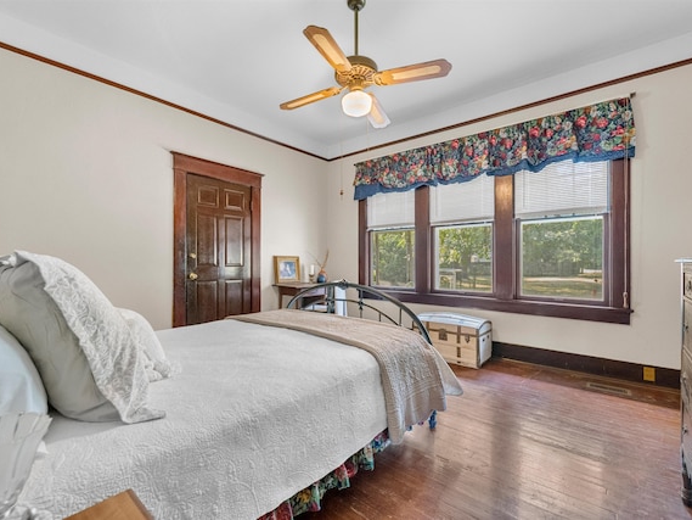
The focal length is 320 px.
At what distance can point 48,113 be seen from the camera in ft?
8.51

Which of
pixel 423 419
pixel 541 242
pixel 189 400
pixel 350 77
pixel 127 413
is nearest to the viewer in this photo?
pixel 127 413

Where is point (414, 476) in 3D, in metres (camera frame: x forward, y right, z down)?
(1.64, 0.35, 1.11)

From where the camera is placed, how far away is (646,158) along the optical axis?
9.02ft

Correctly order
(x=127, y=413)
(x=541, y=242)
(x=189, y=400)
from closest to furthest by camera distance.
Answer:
(x=127, y=413)
(x=189, y=400)
(x=541, y=242)

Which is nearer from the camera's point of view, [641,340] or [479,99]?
[641,340]

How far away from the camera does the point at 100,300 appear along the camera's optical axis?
3.26 feet

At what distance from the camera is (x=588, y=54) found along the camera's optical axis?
280cm

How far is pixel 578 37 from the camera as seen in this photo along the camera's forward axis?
8.48 ft

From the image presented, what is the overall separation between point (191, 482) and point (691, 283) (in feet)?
6.39

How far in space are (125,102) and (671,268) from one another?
4.98 metres

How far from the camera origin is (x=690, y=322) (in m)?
1.32

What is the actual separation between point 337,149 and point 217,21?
2631mm

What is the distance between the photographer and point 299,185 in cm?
464

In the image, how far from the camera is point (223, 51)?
2766mm

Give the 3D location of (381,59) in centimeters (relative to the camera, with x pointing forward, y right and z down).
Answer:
(285, 31, -177)

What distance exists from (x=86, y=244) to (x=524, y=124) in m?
4.27

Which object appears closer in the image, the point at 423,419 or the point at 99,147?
the point at 423,419

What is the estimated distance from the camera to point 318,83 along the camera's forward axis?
3.25 meters

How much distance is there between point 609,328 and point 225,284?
12.8 feet

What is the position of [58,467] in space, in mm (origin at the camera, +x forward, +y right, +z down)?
(725, -645, 465)

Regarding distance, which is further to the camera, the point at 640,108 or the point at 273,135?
the point at 273,135

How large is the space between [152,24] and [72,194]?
4.95 ft
